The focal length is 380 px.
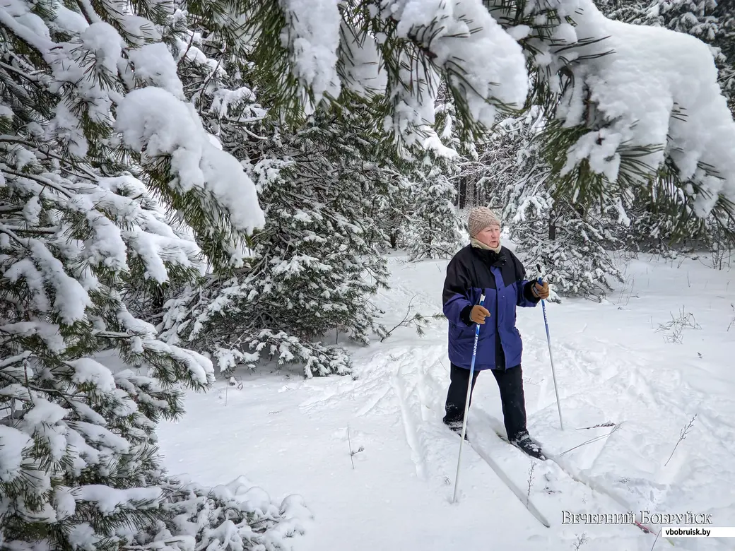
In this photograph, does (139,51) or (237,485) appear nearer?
(139,51)

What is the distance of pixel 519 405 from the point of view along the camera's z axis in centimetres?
361

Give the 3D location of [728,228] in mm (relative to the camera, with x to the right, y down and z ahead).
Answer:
(953, -124, 1000)

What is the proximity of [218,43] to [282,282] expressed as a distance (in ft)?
9.55

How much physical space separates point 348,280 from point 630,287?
797cm

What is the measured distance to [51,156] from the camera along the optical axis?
2.08 metres

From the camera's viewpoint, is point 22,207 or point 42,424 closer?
point 42,424

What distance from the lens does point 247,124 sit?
5.31m

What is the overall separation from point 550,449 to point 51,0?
4852 mm

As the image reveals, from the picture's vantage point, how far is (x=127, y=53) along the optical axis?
1428 millimetres

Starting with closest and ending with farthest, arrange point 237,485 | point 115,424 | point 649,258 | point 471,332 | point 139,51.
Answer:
1. point 139,51
2. point 115,424
3. point 237,485
4. point 471,332
5. point 649,258

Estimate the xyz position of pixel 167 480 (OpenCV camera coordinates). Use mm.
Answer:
(-1478, 1509, 2793)

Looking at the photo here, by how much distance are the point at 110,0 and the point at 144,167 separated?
1212mm

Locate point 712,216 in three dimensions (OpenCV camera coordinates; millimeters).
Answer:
(897, -153, 984)

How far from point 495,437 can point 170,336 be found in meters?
4.44

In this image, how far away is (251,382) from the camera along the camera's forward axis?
5539mm

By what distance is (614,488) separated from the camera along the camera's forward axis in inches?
117

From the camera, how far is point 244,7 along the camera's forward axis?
130 centimetres

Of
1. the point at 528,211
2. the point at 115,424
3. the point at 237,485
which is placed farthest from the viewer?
the point at 528,211

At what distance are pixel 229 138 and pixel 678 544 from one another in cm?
643

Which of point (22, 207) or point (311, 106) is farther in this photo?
point (22, 207)

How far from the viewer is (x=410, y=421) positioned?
4309 mm

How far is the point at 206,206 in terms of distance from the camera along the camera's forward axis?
3.81ft
